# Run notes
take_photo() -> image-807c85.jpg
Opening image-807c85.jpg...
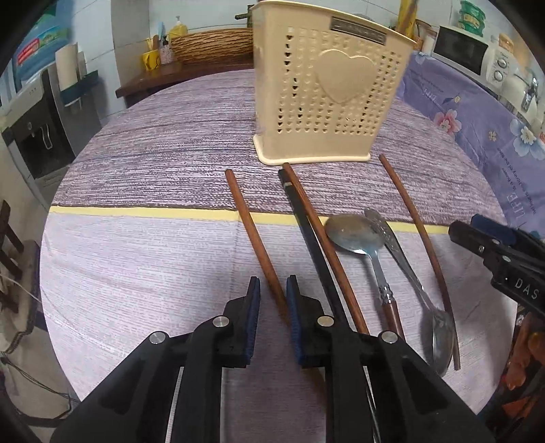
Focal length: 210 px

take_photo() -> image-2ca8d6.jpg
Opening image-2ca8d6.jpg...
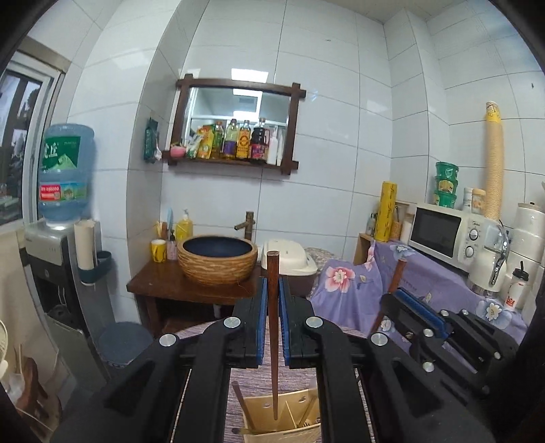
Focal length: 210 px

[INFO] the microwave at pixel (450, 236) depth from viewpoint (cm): 69.7
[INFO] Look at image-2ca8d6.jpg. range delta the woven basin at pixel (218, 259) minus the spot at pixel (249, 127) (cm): -24.8
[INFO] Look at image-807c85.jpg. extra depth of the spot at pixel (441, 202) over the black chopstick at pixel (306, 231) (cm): 4.0
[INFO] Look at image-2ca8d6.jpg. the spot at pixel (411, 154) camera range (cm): 106.3
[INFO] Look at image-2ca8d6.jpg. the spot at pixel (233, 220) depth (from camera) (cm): 120.6
